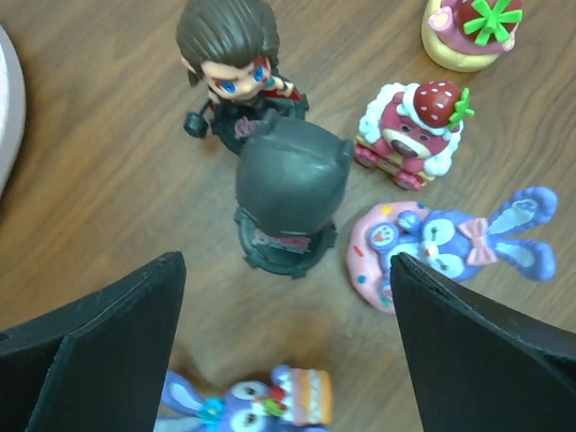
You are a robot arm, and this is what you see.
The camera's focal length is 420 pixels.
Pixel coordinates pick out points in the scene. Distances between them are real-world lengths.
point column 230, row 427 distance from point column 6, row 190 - 0.19 m
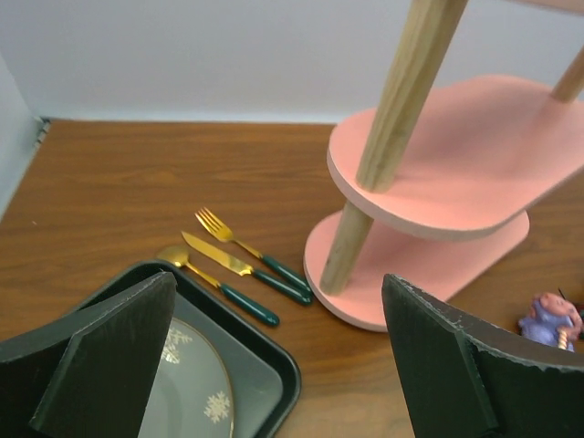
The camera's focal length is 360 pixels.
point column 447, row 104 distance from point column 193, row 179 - 0.37 m
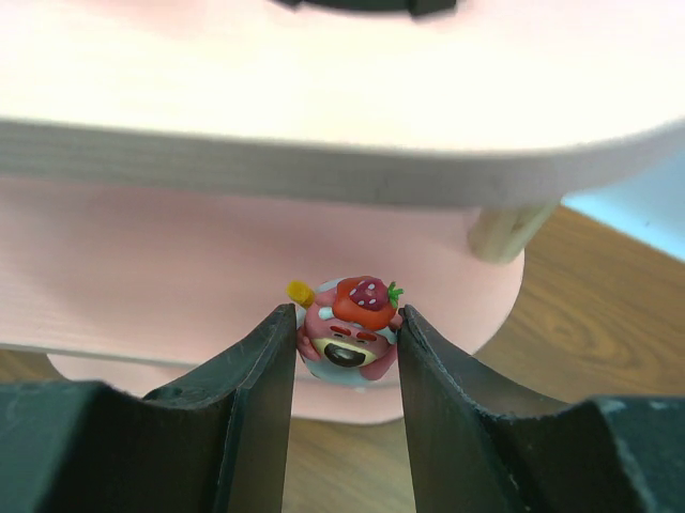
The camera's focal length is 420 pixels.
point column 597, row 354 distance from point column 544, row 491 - 0.44 m
